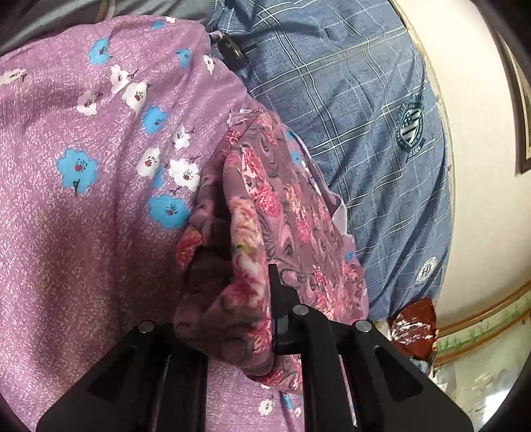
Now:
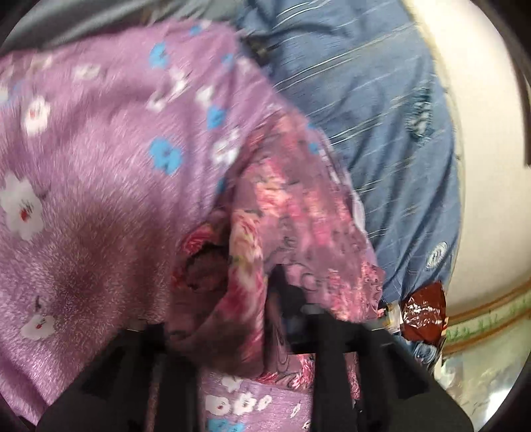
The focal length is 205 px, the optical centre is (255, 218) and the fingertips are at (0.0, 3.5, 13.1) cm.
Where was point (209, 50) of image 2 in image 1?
[167, 45]
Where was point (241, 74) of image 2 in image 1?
[204, 72]
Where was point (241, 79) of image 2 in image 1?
[203, 77]
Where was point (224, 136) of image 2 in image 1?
[165, 143]
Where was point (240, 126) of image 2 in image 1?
[195, 132]
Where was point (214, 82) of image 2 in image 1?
[165, 79]
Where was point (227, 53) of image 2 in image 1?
[187, 48]
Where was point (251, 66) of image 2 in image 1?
[222, 67]
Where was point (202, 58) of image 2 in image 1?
[156, 54]
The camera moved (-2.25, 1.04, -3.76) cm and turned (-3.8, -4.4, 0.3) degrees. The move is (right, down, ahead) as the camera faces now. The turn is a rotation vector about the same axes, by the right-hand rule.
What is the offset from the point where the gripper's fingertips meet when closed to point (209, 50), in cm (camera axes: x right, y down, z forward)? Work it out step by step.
Match in image 1: (167, 45)
Lens distortion: too large to triangulate
Depth: about 14.8 cm
Right of the camera: about -4.5 cm
Down from the camera: about -16.5 cm
From the fingertips = (right, down, depth) - fingertips = (-4.5, -16.5, 14.8) - (0.0, 3.5, 13.1) = (-4.5, -20.0, 1.7) cm
Between the fingers? no
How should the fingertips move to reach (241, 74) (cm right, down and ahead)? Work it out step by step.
Match in image 1: (204, 72)
Lens distortion: too large to triangulate
Depth: about 18.2 cm
Right of the camera: about -1.6 cm
Down from the camera: about -15.6 cm
From the fingertips = (right, down, depth) - fingertips = (-1.6, -15.6, 18.2) - (0.0, 3.5, 13.1) = (-1.6, -19.1, 5.1) cm
Between the fingers? no
